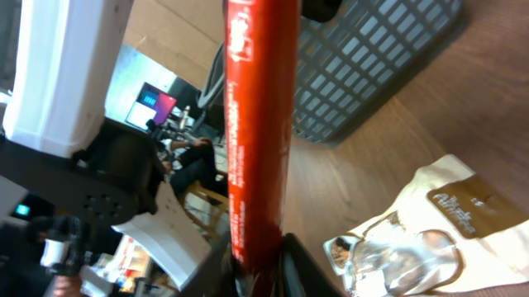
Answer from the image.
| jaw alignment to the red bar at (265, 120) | 0 cm to the right, 5 cm up |
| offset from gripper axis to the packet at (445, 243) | 20 cm to the right, 14 cm down |
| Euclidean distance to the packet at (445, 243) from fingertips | 28 cm |
